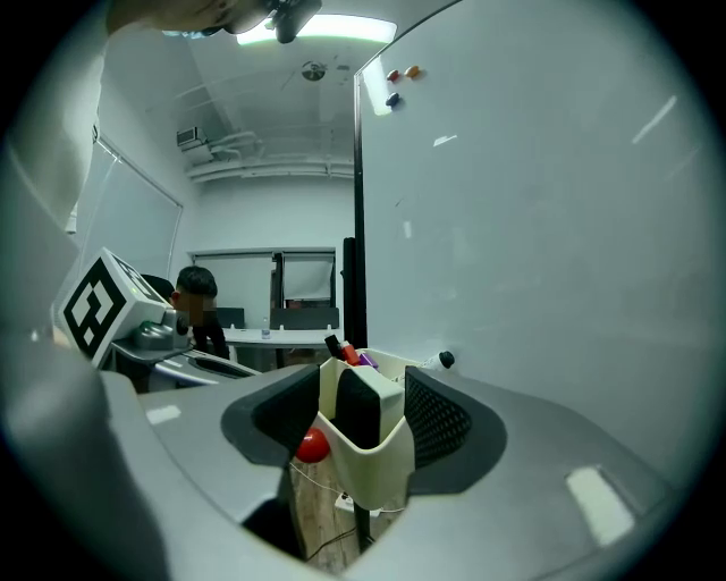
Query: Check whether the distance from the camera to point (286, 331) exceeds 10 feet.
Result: no
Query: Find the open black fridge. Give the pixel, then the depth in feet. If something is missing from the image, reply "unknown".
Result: unknown
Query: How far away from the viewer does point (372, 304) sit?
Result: about 0.7 feet
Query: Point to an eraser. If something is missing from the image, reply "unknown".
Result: (360, 406)
